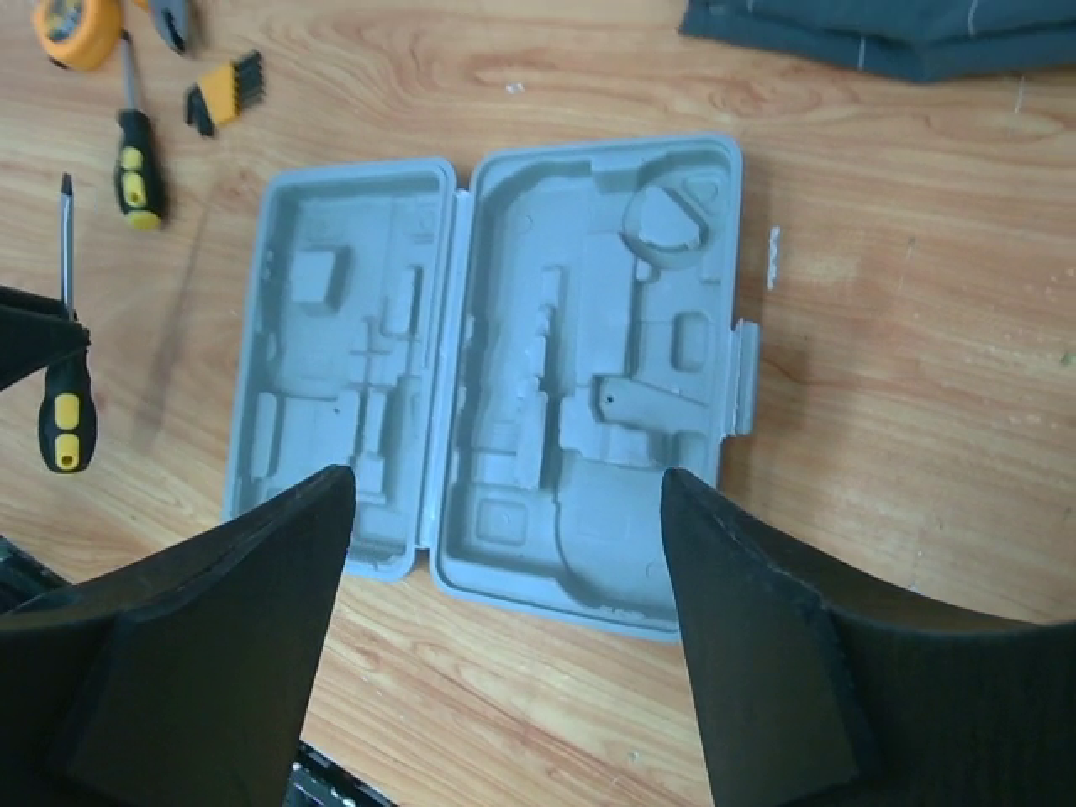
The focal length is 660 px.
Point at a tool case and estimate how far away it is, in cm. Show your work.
Position in the image: (510, 345)
Opposite edges: (470, 597), (525, 148)
Size in pixels = √((525 − 470)² + (597 − 148)²) = 452 px
Physical size ≈ 20.1 cm
Depth = focal length × physical size ÷ size in pixels = 660 × 20.1 ÷ 452 = 29.3 cm
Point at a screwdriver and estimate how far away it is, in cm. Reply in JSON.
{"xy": [64, 419], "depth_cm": 33.2}
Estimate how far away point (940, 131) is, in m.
0.251
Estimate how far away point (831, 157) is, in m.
0.265
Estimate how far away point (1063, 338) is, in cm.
22.9
